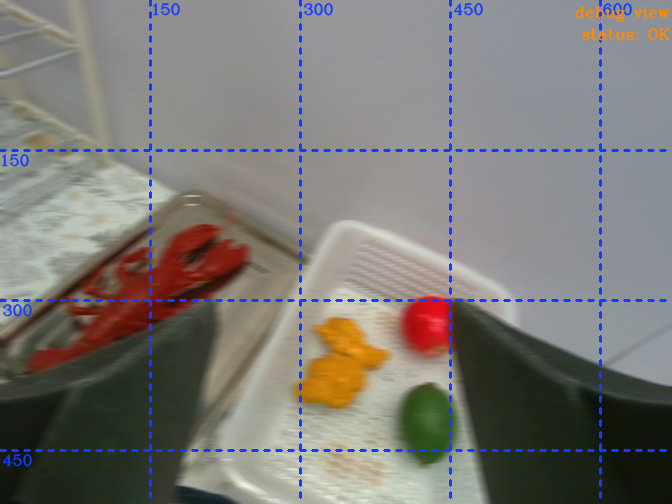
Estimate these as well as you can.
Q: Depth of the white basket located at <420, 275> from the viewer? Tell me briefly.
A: I'd estimate 566 millimetres.
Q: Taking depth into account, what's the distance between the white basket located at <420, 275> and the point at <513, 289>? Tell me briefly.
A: 127 millimetres or so.
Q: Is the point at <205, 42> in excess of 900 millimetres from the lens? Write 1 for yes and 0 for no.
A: 0
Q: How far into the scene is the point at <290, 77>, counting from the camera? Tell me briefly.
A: Depth: 479 millimetres.
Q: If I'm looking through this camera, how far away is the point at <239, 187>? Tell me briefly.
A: Its depth is about 619 millimetres.
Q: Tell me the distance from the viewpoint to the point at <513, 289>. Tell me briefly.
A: Close to 556 millimetres.
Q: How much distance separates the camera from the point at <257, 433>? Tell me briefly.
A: About 421 millimetres from the camera.
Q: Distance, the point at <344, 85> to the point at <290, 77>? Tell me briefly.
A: Around 68 millimetres.
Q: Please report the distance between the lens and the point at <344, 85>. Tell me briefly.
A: I'd estimate 461 millimetres.
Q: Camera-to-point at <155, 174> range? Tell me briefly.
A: Its depth is about 656 millimetres.
